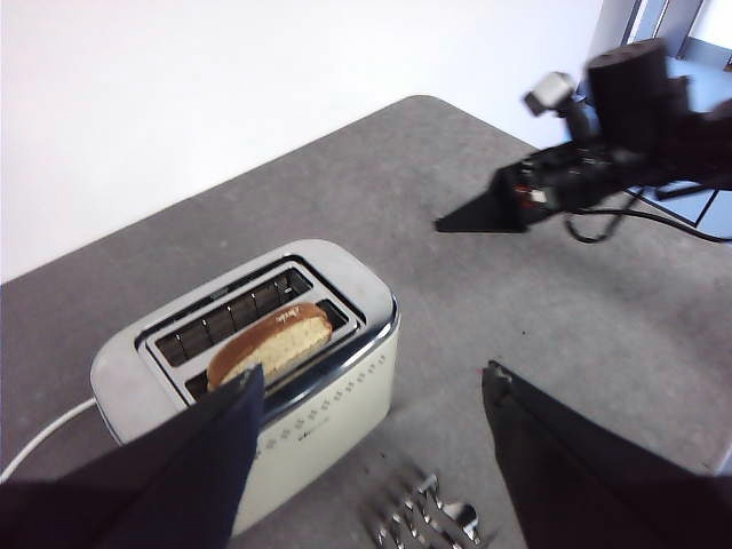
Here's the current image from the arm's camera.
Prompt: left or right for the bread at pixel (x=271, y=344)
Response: Left.

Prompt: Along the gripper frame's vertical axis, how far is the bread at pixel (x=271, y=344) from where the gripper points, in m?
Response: 0.116 m down.

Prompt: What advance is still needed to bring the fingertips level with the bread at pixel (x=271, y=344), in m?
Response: Roughly 0.235 m.

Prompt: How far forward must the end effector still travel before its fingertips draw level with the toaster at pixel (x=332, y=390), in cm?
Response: Roughly 25.4 cm.

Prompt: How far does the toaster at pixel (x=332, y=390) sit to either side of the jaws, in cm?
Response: 3.5 cm left.

